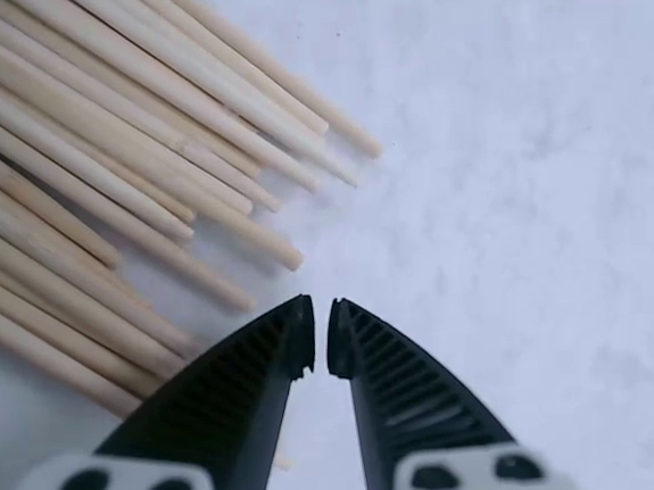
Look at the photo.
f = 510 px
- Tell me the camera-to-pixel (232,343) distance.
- 11.1 centimetres
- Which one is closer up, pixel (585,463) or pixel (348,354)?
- pixel (348,354)
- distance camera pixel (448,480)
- 7.2 centimetres
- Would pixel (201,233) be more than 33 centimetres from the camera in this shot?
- nope
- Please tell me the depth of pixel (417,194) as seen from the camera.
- 16.4 centimetres
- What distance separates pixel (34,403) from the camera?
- 12.9 centimetres
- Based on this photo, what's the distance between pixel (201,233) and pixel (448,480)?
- 9.7 centimetres
